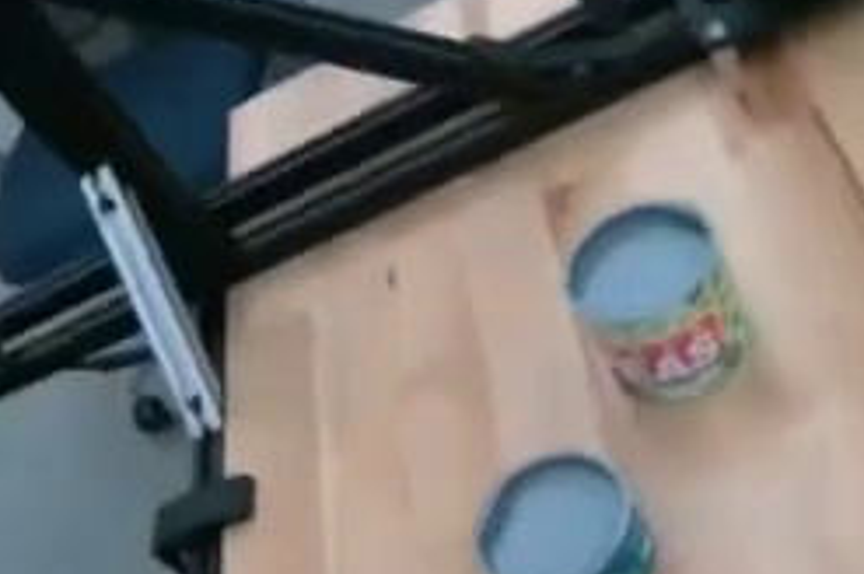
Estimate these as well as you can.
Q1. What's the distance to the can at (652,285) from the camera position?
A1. Roughly 44.7 centimetres.

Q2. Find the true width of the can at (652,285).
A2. Something like 5.5 centimetres.

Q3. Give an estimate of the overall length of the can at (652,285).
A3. Roughly 8.2 centimetres.

